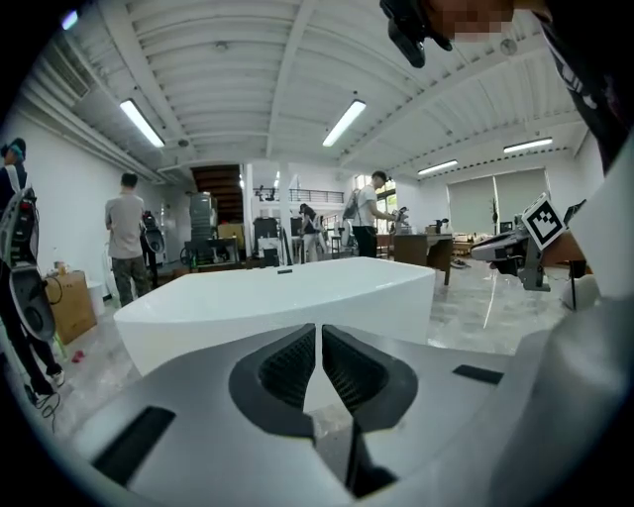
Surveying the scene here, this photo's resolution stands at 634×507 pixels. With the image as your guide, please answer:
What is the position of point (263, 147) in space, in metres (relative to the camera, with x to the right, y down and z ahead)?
(-1.247, -2.331, 2.770)

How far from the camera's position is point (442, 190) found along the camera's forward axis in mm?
4196

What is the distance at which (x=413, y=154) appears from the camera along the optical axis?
3125 millimetres

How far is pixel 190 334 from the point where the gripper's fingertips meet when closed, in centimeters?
47.6

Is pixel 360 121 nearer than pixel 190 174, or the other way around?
pixel 360 121

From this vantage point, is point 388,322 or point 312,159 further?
point 312,159

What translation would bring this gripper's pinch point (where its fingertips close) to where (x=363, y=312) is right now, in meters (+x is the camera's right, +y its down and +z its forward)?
(0.151, 0.167, 0.413)

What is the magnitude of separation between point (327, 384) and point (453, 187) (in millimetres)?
6541

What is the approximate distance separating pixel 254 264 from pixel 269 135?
2.543 m

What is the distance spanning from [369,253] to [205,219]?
3.424 meters

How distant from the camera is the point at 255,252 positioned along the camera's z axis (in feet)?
11.187

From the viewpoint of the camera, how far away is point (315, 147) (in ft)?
9.825

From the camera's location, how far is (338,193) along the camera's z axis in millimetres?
6112

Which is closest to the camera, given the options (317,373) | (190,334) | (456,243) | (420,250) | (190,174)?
(190,334)

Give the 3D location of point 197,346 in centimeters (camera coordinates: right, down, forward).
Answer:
(-37.1, 28.3, 33.6)

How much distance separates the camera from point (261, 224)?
10.788 ft

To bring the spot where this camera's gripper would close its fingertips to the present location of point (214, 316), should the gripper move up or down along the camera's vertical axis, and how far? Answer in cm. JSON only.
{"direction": "down", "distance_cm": 12.7}

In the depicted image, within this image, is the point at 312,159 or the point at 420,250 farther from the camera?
the point at 312,159

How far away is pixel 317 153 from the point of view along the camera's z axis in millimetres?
3303

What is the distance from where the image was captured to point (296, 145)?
2.862 meters

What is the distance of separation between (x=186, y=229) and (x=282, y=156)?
3.763m

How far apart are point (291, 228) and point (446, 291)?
3167mm

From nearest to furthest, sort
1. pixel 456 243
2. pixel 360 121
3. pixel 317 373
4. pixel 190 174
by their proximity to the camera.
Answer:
pixel 317 373
pixel 360 121
pixel 190 174
pixel 456 243

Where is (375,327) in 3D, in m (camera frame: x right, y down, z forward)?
(0.230, 0.305, 0.559)

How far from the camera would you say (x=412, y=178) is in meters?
4.604

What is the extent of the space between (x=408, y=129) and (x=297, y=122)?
211.3cm

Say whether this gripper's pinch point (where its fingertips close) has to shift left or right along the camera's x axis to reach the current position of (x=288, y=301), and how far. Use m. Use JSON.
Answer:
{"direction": "left", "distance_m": 0.109}
